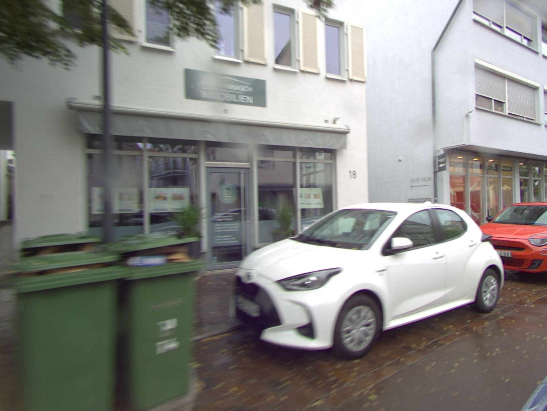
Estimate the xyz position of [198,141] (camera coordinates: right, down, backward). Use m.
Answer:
(-1.57, -1.30, -7.22)

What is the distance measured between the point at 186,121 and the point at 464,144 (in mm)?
8599

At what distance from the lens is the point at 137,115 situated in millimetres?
6503

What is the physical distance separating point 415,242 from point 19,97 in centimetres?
679

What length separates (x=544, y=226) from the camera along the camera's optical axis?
6416 millimetres

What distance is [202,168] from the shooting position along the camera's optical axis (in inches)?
284

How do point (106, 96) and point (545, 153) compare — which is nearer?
point (106, 96)

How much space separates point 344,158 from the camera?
8.54 meters

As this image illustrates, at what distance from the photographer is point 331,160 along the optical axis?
8500mm

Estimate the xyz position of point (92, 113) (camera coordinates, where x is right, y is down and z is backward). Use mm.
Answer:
(-3214, -1570, -6205)

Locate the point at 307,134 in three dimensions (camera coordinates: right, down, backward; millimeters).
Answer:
(788, -1603, -7874)

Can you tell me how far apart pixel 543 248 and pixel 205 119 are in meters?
6.90

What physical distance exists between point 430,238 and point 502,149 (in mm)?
9761

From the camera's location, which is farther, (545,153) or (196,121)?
(545,153)

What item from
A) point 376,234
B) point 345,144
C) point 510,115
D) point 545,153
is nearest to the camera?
point 376,234

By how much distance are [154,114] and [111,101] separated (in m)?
2.78

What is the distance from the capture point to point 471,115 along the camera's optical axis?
33.5 ft

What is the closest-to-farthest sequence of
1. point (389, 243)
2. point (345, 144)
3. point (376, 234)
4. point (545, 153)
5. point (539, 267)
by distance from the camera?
point (376, 234)
point (389, 243)
point (539, 267)
point (345, 144)
point (545, 153)

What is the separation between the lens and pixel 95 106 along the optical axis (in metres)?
6.19

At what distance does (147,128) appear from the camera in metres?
6.56

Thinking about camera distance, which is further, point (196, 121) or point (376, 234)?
point (196, 121)

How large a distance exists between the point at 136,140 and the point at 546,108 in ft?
50.4

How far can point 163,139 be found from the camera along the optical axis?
25.8 ft
